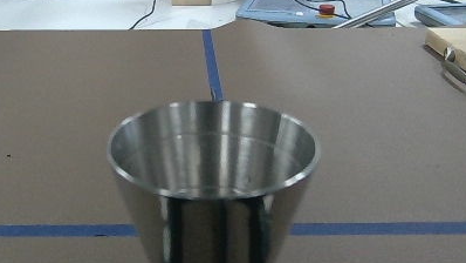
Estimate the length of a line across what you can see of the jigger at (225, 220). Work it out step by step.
True size ~ 3.9 cm
Edge pixels: (145, 253), (306, 187)
Apparent size = sqrt((306 - 145)**2 + (253 - 187)**2) = 174 px
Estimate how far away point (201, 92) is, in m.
0.472
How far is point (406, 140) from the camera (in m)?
0.382
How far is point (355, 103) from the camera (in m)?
0.443
